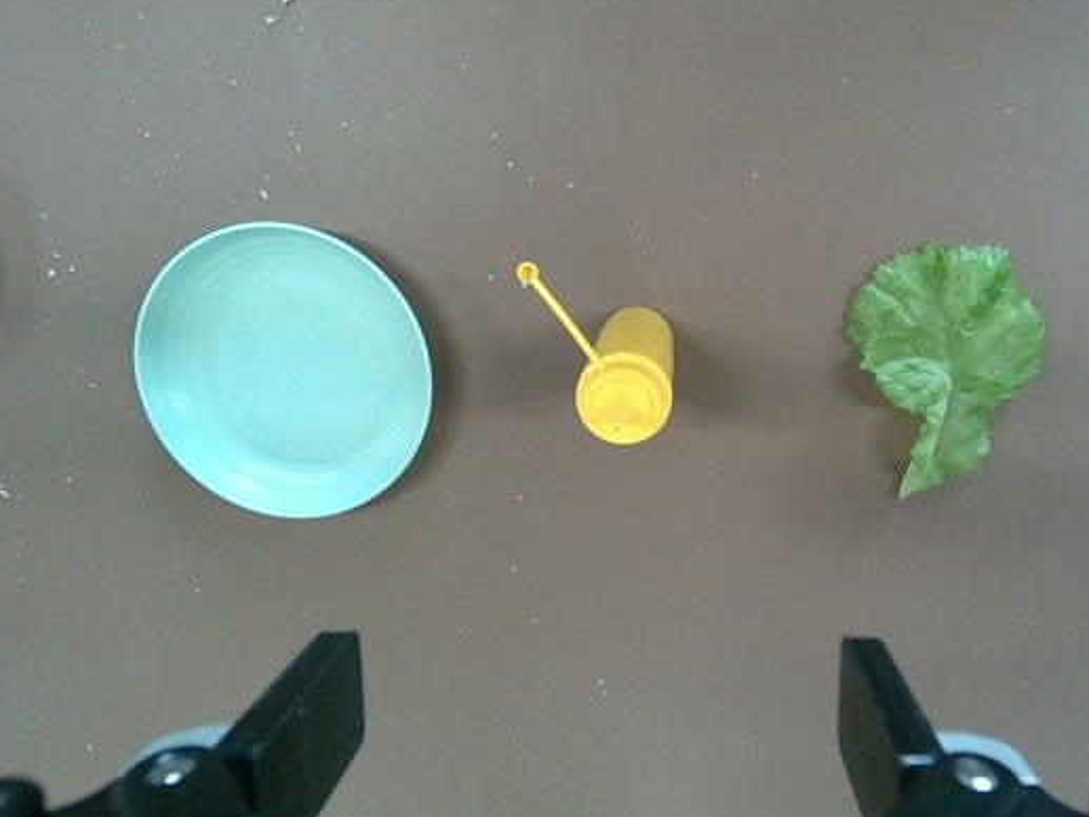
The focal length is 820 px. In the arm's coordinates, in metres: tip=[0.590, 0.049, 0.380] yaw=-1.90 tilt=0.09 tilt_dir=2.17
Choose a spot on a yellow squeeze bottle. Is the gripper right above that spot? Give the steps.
Yellow squeeze bottle: at (622, 377)
Spot straight below the gripper: (660, 391)
Error right in the image ≈ -0.017 m
Error up in the image ≈ 0.008 m
Image right, in the arm's axes = (cos(yaw), sin(yaw)) = (cos(-1.90), sin(-1.90)) = (-0.323, -0.946)
Image up, in the arm's axes = (-sin(yaw), cos(yaw)) = (0.946, -0.323)
Move = error right * image right + error up * image up = -0.017 * (-0.323, -0.946) + 0.008 * (0.946, -0.323) = (0.013, 0.013) m
Goal = tip + move = (0.590, 0.049) + (0.013, 0.013) = (0.603, 0.062) m
Distance to move = sqrt(0.013^2 + 0.013^2) = 0.018 m
Lined up (within 0.02 m)? 0.018 < 0.02, so yes
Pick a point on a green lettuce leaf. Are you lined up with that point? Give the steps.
Green lettuce leaf: at (946, 346)
Spot straight below the gripper: (660, 391)
Error right in the image ≈ 0.179 m
Error up in the image ≈ -0.003 m
Image right, in the arm's axes = (cos(yaw), sin(yaw)) = (cos(-1.90), sin(-1.90)) = (-0.323, -0.946)
Image up, in the arm's axes = (-sin(yaw), cos(yaw)) = (0.946, -0.323)
Move = error right * image right + error up * image up = 0.179 * (-0.323, -0.946) + (-0.003) * (0.946, -0.323) = (-0.061, -0.168) m
Goal = tip + move = (0.590, 0.049) + (-0.061, -0.168) = (0.529, -0.119) m
Distance to move = sqrt((-0.061)^2 + (-0.168)^2) = 0.179 m
Lined up (within 0.02 m)? 0.179 >= 0.02, so no
